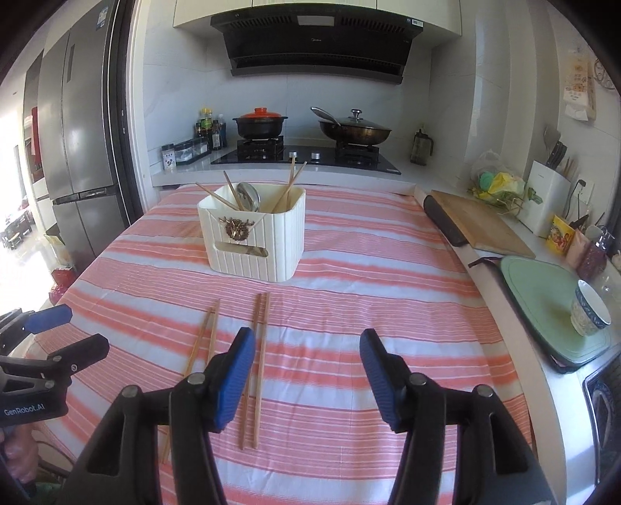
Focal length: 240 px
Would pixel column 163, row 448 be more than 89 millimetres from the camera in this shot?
Yep.
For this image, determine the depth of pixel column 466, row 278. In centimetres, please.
Around 41.9 centimetres.
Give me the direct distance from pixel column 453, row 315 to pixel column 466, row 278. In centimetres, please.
The distance is about 13.6 centimetres.
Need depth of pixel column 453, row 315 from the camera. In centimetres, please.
33.6 centimetres.
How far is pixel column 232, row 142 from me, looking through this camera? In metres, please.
It's roughly 1.203 metres from the lens.
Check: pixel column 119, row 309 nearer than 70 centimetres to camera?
Yep.
